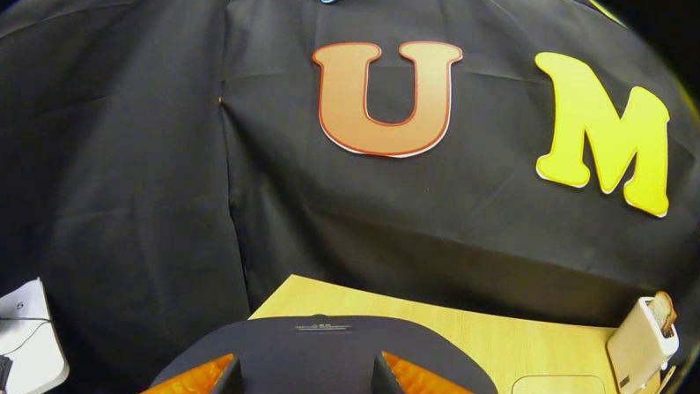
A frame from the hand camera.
Is pixel (270,312) in front of pixel (541,255), as seen from the camera? Answer: no
Along the viewing direction, how far away is pixel (391,175) in mm? No need to be exact. Answer: 532 mm
Assess if pixel (254,306) is at a larger distance from the camera than pixel (291,189). Answer: yes
